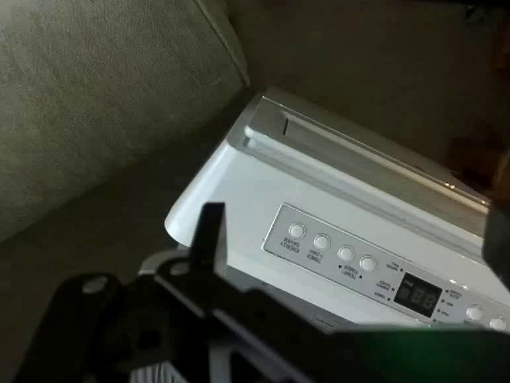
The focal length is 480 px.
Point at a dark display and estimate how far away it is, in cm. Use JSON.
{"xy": [417, 294], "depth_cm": 45.5}
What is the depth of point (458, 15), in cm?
117.2
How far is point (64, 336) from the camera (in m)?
0.092
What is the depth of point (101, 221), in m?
1.272
